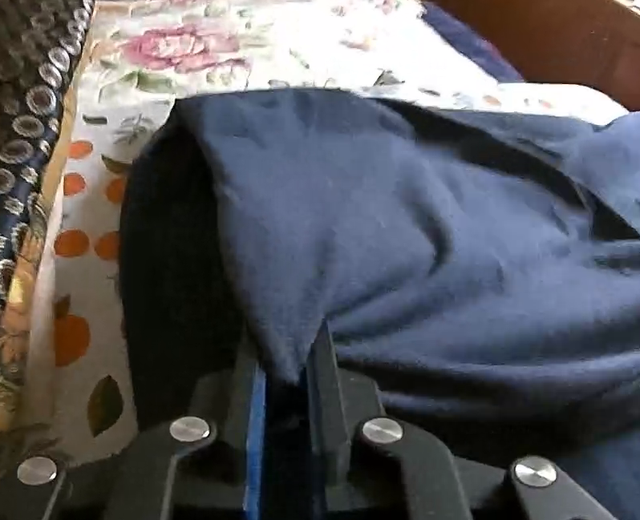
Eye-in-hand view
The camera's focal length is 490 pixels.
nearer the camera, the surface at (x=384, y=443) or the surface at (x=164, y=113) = the surface at (x=384, y=443)
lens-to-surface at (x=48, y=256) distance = 20.6 centimetres
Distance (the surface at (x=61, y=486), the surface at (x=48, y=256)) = 17.1 centimetres
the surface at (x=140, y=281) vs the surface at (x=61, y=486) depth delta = 11.2 centimetres
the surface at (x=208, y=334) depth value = 15.8 centimetres
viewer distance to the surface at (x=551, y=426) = 15.3 centimetres
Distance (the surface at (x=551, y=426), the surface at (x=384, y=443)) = 10.7 centimetres
